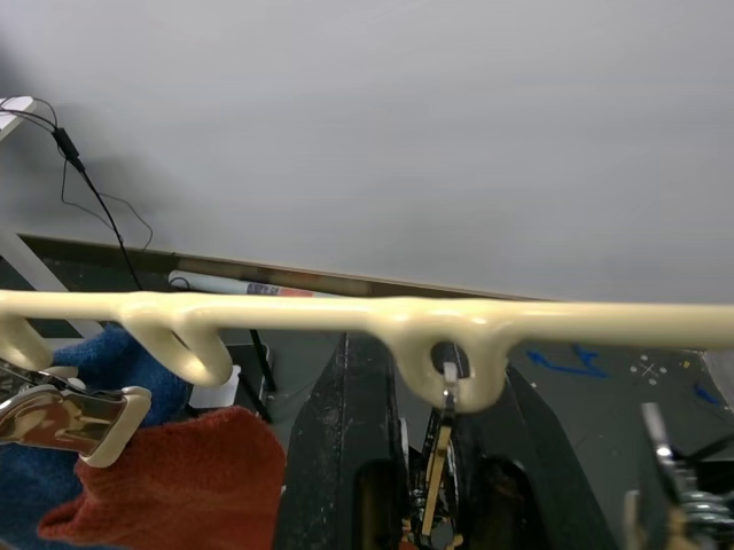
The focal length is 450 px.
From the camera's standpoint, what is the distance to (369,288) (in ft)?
3.587

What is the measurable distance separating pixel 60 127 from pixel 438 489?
3.886ft

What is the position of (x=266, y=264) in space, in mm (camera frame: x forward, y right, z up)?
(1156, -264, 26)

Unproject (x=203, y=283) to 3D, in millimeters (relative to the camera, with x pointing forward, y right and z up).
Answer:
(1285, -476, -27)

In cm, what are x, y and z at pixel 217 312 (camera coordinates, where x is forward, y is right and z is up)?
(6.9, -2.3, -0.6)

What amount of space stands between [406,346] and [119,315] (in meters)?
0.046

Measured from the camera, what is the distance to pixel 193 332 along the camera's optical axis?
0.227 ft

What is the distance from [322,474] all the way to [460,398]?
2.4 centimetres

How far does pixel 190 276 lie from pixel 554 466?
4.476 ft

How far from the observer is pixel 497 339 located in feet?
0.211

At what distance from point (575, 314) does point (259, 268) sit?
44.71 inches

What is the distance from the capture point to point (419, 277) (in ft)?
3.338

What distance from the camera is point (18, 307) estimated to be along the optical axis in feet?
0.245

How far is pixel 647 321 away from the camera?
0.066 metres

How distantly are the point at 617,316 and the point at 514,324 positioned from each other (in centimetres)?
1.6

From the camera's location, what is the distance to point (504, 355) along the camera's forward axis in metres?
0.066

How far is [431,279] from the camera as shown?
101.0cm

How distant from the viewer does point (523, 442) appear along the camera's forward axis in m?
0.064
